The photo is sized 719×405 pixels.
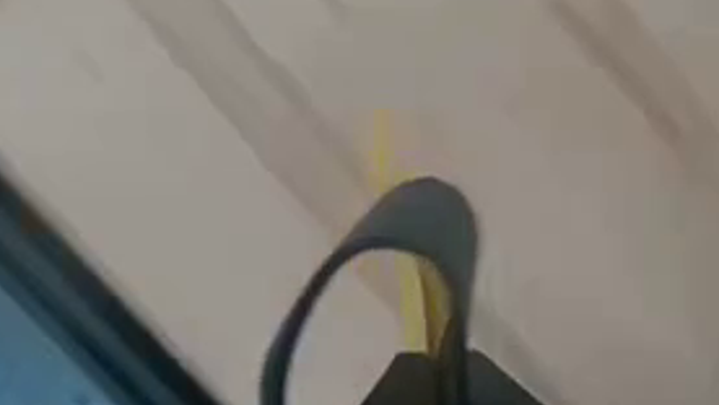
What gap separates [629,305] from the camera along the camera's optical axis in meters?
0.28

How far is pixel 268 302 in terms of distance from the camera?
0.29 m

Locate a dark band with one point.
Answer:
(354, 307)

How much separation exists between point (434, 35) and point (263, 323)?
0.11 meters

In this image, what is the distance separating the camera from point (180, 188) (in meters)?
0.28

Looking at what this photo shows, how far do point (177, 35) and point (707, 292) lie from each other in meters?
0.19

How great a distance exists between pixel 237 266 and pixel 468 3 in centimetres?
11.3

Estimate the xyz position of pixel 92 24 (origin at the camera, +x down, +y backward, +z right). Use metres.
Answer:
(-0.056, -0.267, -0.084)

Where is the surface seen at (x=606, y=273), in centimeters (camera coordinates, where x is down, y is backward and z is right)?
(2.4, -28.0, 8.2)

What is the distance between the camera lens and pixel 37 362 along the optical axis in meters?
0.90

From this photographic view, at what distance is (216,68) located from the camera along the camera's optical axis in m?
0.27

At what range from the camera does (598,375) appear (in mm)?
288

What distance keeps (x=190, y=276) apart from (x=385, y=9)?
4.30 inches

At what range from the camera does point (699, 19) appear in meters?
0.26

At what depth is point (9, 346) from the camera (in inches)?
35.08

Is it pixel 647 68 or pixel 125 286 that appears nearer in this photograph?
pixel 647 68
